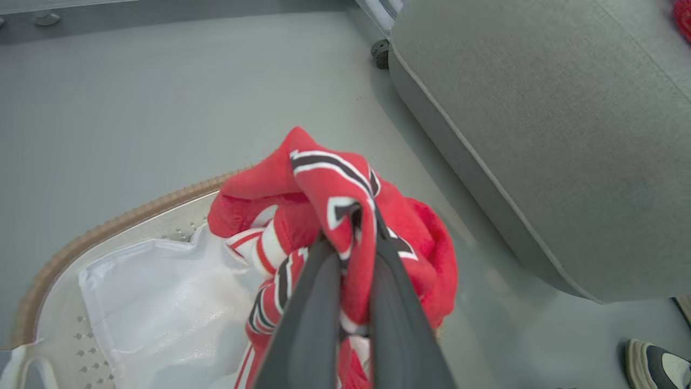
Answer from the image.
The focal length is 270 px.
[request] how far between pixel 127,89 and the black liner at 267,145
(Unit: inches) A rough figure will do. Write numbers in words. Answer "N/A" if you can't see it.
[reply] N/A
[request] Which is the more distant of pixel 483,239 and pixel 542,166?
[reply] Pixel 483,239.
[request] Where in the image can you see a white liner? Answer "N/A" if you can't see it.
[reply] 156,303
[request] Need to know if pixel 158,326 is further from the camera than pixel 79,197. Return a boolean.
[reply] False
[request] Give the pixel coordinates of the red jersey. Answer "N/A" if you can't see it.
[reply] 330,179
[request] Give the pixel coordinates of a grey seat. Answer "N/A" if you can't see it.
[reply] 540,135
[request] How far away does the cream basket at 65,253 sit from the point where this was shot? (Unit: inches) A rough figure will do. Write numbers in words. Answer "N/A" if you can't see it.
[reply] Seven inches.
